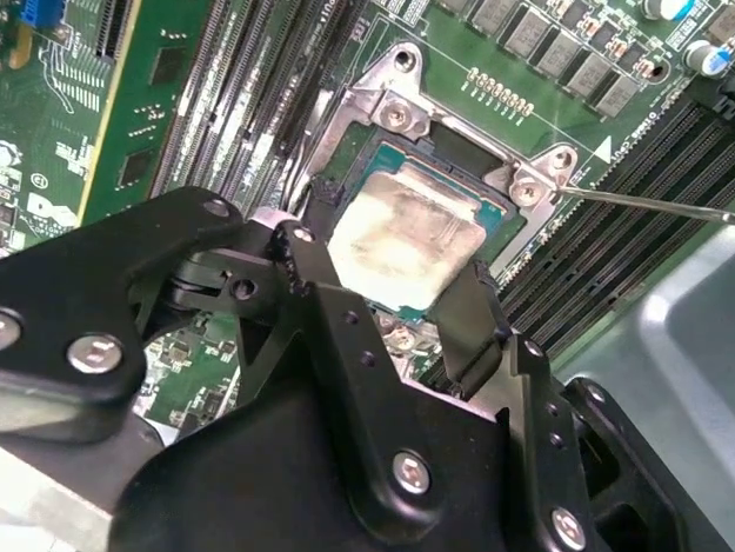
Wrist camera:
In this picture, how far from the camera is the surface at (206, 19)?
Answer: The camera is 11.5 centimeters from the surface at (206, 19).
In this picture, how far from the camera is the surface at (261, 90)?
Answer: The camera is 12.8 centimeters from the surface at (261, 90).
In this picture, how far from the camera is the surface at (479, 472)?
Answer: The camera is 7.7 centimeters from the surface at (479, 472).
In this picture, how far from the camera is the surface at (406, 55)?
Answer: The camera is 12.5 centimeters from the surface at (406, 55).
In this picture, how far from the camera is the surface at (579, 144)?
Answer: The camera is 13.7 centimeters from the surface at (579, 144).
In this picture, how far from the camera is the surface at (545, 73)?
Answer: The camera is 12.5 centimeters from the surface at (545, 73).
